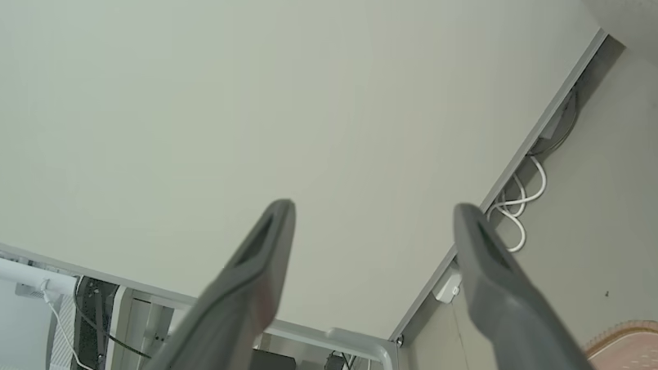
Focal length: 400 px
Comparing how far the basket at pixel [634, 328] and the surface at [206, 309] are from the camera, the nearer is the surface at [206, 309].
Checking the surface at [193, 355] against the surface at [87, 79], the farther from the camera turns out to be the surface at [87, 79].
The depth of the surface at [393, 44] is 26 inches.
In this image, the depth of the surface at [44, 55] is roughly 28 inches.
